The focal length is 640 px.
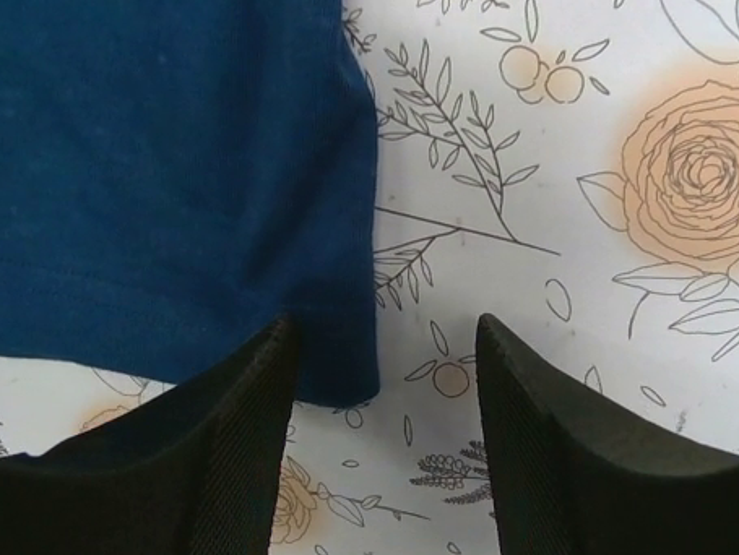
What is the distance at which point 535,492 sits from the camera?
0.287 feet

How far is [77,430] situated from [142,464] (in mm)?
143

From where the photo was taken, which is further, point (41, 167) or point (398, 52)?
point (41, 167)

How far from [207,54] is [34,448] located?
0.424 feet

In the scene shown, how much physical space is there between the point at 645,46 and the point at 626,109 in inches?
0.54

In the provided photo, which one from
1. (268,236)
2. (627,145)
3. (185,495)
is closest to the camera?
(185,495)

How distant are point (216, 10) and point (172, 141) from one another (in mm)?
33

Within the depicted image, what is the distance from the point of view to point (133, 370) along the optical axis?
0.587 ft

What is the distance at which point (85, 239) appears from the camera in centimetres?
17.0

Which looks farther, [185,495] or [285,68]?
[285,68]

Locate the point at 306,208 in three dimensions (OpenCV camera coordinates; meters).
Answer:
(-0.015, -0.017, 0.154)

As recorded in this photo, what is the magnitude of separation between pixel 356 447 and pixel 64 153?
0.355 ft

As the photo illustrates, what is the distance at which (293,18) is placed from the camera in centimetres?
14.4

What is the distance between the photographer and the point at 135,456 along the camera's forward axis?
2.79 inches

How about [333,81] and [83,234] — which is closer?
[333,81]

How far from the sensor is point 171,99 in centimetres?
15.5

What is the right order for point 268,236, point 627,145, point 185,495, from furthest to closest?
1. point 268,236
2. point 627,145
3. point 185,495

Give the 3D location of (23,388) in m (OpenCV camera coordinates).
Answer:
(-0.101, 0.032, 0.191)

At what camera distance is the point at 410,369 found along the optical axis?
6.42 inches

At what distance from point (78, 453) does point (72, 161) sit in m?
0.114

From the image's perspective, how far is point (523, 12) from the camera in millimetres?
136

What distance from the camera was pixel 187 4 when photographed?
148 millimetres

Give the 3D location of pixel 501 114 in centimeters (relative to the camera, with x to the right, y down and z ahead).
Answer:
(3.0, -3.7, 14.2)
